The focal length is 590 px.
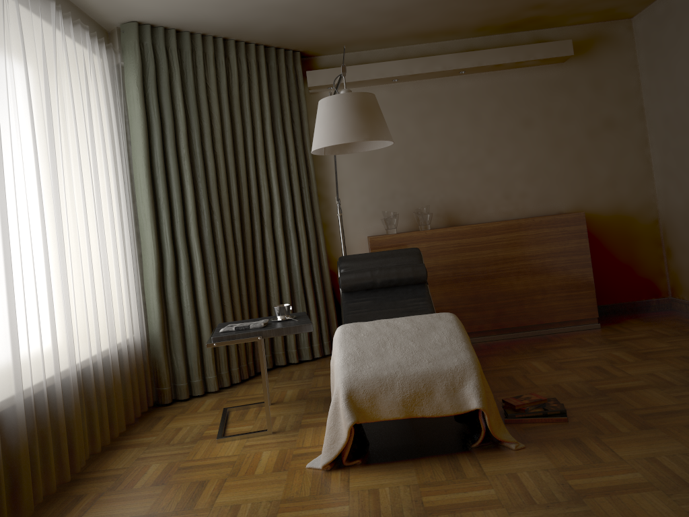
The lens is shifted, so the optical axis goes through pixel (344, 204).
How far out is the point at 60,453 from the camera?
2.56 m

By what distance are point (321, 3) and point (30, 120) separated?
2.01 m

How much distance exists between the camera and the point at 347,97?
306 cm

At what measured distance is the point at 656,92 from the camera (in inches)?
190

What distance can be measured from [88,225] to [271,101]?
1930 mm

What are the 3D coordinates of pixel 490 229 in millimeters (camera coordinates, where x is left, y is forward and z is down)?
(-1122, 4576, 192)

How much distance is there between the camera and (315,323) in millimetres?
4615

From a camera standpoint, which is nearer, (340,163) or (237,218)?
(237,218)

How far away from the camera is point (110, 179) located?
3.50 meters

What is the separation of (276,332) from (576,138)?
129 inches

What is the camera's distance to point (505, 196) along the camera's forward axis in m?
5.03

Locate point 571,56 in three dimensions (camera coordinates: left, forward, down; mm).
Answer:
(-1864, 4879, -1215)

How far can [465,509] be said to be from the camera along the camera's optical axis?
200cm

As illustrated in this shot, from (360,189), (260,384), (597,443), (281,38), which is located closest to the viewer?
(597,443)

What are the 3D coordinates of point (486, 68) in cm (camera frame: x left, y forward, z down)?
(-117, 493, -113)

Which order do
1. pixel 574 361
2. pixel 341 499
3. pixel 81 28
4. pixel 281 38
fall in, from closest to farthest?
1. pixel 341 499
2. pixel 81 28
3. pixel 574 361
4. pixel 281 38

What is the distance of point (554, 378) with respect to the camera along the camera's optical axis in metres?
3.38

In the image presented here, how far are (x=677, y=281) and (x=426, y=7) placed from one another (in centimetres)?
300

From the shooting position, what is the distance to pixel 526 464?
2296 mm

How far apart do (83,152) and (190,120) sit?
1022 mm

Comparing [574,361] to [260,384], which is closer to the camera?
[574,361]

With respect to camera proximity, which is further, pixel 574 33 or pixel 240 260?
pixel 574 33

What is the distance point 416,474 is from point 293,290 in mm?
2409
